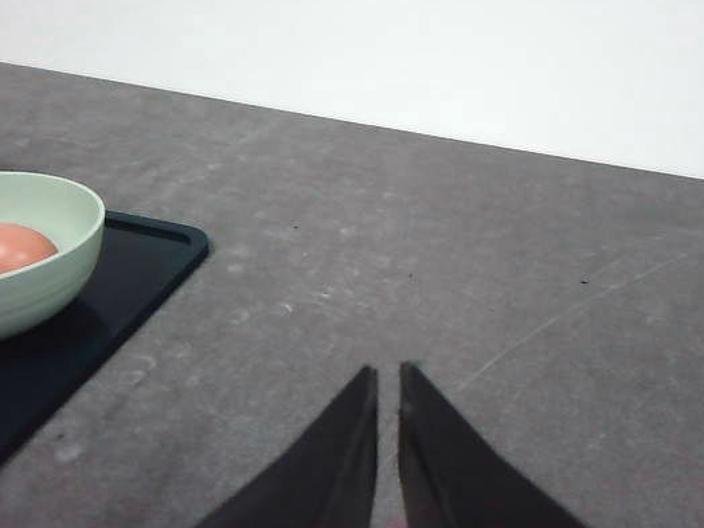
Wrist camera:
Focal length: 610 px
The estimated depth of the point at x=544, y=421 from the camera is 32 centimetres.
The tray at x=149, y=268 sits 41 centimetres from the camera.
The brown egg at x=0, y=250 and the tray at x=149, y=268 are 9 centimetres apart.
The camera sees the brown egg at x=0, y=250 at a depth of 34 centimetres.
